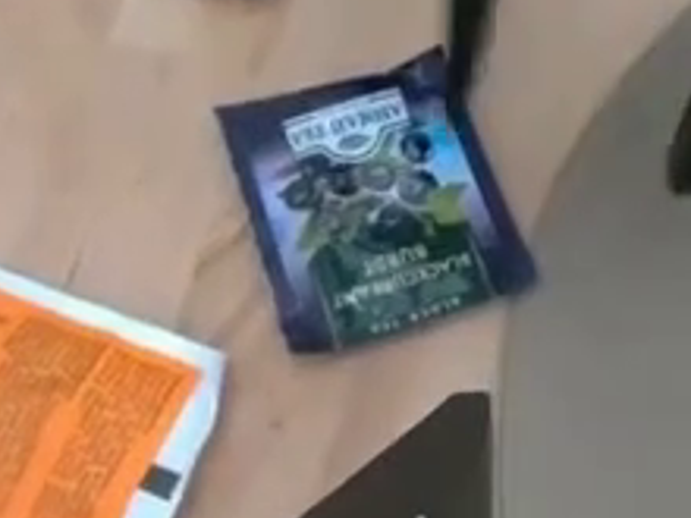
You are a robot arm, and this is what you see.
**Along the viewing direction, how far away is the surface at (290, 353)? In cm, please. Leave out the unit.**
26.1

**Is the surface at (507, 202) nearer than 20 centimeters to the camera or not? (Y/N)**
N

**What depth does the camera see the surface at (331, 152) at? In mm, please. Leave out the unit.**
277

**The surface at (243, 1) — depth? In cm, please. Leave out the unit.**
30.3

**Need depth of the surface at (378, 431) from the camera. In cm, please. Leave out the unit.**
25.2

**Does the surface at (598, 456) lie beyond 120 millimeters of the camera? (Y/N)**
Y

